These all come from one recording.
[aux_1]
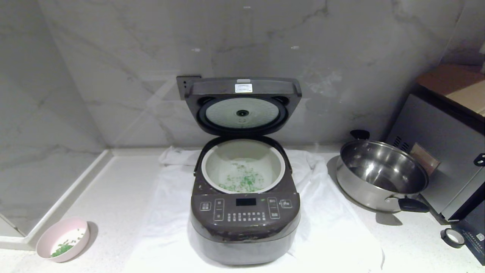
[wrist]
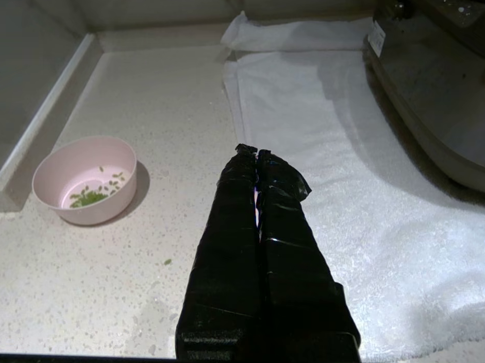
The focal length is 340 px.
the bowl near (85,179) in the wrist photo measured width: 116 mm
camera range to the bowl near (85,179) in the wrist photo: 430 mm
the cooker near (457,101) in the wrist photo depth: 300 mm
